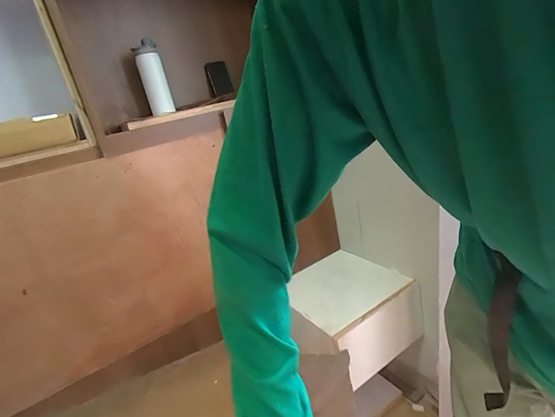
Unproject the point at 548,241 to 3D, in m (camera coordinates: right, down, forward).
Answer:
(0.172, 0.021, 0.208)

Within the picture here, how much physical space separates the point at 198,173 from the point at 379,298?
2.332ft

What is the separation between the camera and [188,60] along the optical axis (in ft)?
3.614

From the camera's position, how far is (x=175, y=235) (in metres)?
0.936

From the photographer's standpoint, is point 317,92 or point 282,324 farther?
point 282,324

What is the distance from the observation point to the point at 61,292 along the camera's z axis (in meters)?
0.811

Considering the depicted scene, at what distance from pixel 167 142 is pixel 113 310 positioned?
0.482 m

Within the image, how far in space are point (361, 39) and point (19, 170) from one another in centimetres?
77.8

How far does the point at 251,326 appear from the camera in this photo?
1.117 feet

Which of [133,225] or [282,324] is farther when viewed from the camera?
[133,225]

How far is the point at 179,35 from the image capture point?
41.75 inches

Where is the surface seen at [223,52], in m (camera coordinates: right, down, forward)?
(-0.204, -0.593, 1.244)

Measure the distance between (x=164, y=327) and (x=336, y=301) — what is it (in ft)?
1.832

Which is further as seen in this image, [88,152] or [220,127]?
[220,127]

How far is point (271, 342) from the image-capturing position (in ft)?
1.115

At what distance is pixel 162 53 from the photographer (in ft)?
3.262

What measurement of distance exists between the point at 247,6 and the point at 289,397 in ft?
4.536

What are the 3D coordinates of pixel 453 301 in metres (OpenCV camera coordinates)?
(0.295, 0.155, 0.549)

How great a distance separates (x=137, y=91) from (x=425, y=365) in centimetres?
130.8

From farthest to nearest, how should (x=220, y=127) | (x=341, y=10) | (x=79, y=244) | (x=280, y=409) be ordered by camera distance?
(x=220, y=127)
(x=79, y=244)
(x=280, y=409)
(x=341, y=10)

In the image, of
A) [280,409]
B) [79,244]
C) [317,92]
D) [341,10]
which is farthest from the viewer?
[79,244]

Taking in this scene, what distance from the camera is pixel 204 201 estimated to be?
0.983 m

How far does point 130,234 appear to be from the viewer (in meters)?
0.880
